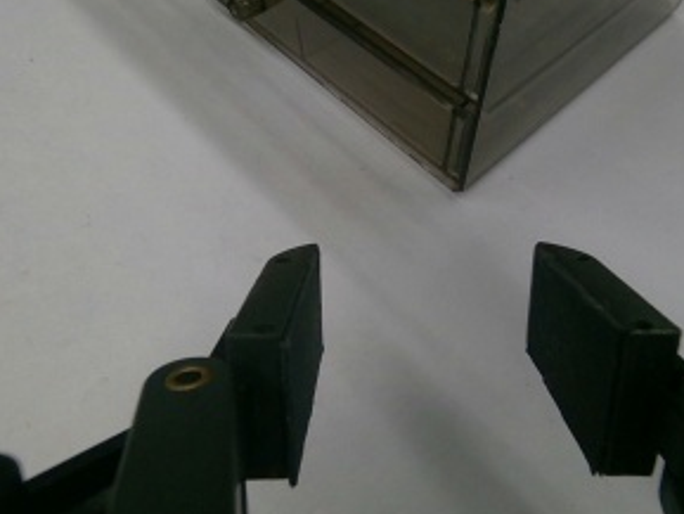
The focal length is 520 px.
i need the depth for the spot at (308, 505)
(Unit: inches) Around 5.0in.
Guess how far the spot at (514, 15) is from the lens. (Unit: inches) Roughly 4.3in.
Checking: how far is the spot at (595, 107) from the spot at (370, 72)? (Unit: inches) roughly 3.3in
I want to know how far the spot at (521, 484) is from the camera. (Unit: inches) Approximately 4.9in.
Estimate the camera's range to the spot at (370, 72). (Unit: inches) 6.3in.
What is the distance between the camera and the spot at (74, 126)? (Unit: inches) Depth: 7.5in.
